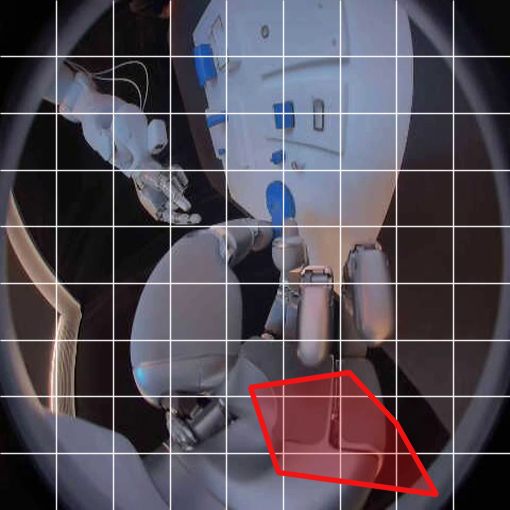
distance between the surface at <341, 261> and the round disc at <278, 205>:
12.3cm
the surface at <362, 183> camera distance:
11.4cm
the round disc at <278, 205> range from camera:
22.9cm
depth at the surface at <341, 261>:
19.4cm
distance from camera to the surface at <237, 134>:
24.3cm
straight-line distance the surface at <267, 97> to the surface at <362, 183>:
14.8cm
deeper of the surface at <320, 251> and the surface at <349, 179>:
The surface at <320, 251>
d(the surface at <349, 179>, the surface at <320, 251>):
11.6cm
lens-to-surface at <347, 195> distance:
13.5cm
